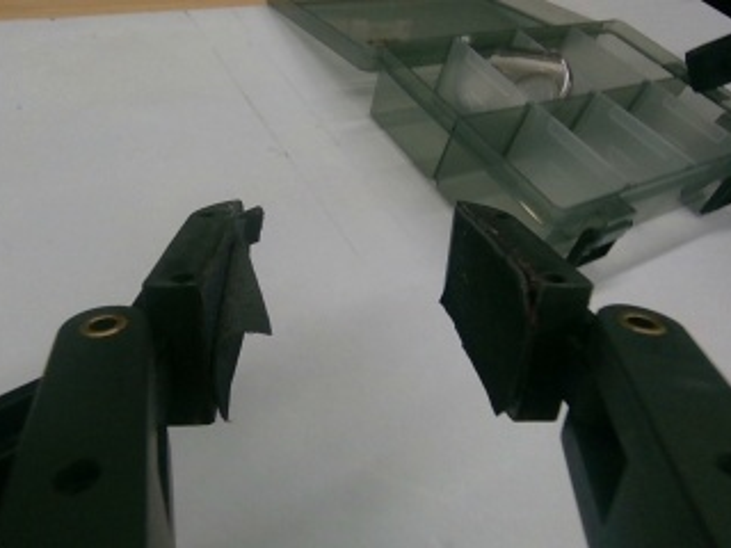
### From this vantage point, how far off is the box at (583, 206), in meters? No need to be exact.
0.21 m

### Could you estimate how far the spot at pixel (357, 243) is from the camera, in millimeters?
222 mm

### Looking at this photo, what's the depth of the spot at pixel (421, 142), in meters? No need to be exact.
0.25 m

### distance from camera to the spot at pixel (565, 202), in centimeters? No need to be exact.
24 cm

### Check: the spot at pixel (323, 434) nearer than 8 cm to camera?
no

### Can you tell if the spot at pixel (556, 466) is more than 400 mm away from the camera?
no

